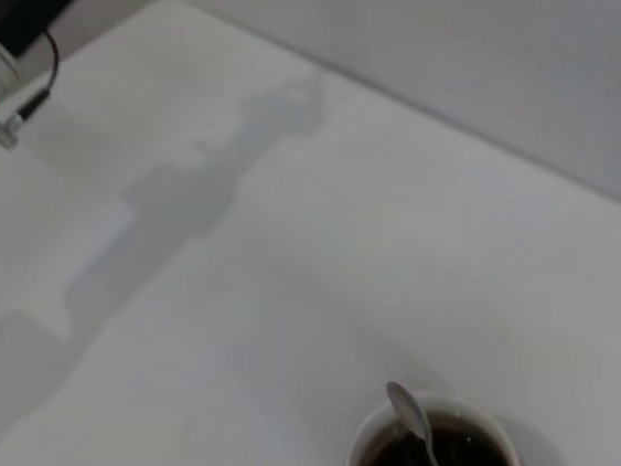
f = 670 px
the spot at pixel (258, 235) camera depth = 514 mm
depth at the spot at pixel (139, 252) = 531 mm
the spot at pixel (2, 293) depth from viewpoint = 538 mm
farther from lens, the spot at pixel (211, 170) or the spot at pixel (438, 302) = the spot at pixel (211, 170)
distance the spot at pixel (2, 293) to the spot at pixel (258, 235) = 212 mm
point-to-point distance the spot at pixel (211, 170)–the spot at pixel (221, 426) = 231 mm
